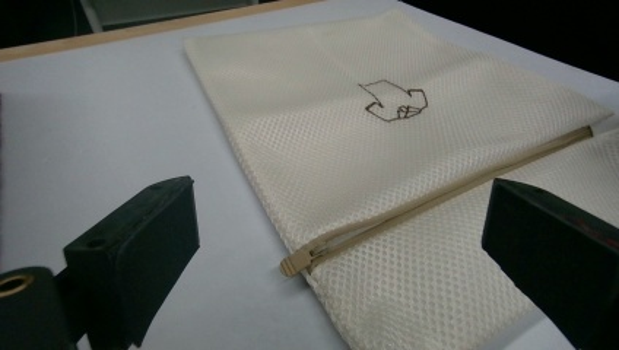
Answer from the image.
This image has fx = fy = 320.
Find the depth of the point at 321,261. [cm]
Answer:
17.6
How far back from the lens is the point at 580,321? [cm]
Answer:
6.7
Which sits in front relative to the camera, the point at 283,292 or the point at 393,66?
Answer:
point at 283,292
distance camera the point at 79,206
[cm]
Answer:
20.3
